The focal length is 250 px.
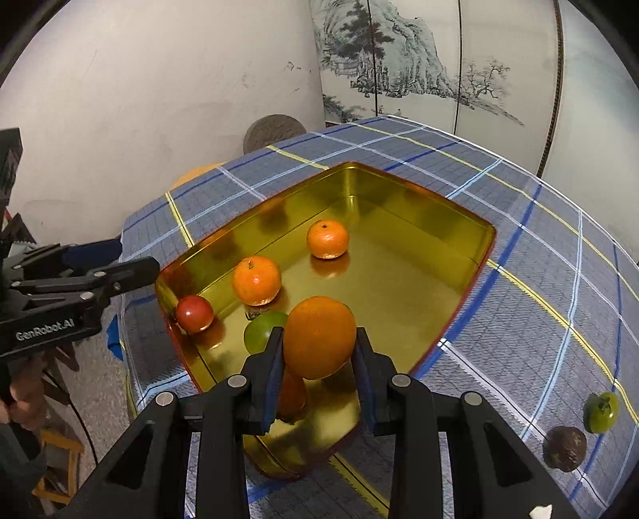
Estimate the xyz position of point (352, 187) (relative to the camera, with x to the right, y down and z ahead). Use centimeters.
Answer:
(4.1, -9.7, 26.9)

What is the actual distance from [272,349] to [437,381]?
0.12 m

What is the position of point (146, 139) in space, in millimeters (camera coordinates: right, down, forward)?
(-1003, -775, 1026)

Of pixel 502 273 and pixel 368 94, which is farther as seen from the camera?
pixel 368 94

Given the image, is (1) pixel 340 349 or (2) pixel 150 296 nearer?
(1) pixel 340 349

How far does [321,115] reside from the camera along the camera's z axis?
5.111 feet

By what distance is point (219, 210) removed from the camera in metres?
0.30

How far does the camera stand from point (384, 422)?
0.06 m

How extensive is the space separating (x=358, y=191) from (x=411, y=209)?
68 mm

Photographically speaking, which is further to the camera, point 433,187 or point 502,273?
point 433,187

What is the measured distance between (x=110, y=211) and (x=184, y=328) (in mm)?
1606

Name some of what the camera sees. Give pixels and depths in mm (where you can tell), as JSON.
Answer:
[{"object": "round orange mandarin", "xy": [320, 337], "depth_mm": 96}, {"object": "shiny gold rectangular tin tray", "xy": [435, 224], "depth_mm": 217}, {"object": "grey-blue plaid tablecloth", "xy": [539, 304]}, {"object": "smooth green tomato", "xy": [262, 331], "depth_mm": 147}]

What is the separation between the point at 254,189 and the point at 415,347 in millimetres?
289

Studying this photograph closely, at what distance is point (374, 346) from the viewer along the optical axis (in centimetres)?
16.6

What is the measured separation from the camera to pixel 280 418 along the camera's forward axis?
5.36 inches

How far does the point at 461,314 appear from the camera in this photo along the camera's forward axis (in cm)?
17.2

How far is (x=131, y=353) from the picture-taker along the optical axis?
16.7 cm

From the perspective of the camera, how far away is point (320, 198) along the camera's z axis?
25.6cm
